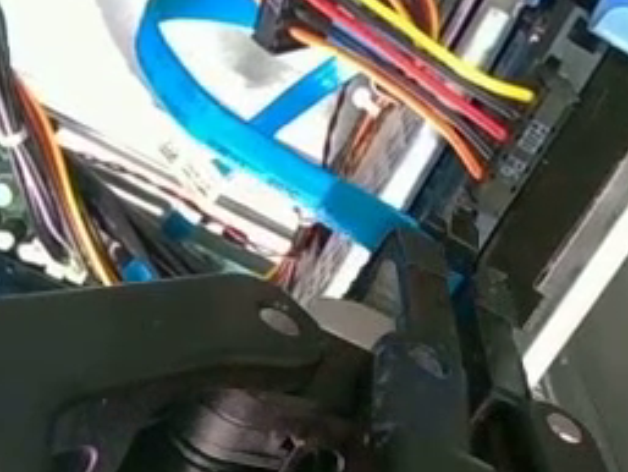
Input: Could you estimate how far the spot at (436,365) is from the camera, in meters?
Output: 0.123
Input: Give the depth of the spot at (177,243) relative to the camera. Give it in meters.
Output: 0.283
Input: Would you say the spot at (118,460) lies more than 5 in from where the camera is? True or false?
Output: False
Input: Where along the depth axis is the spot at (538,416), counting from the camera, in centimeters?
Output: 13.0
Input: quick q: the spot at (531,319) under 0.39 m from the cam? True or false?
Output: True
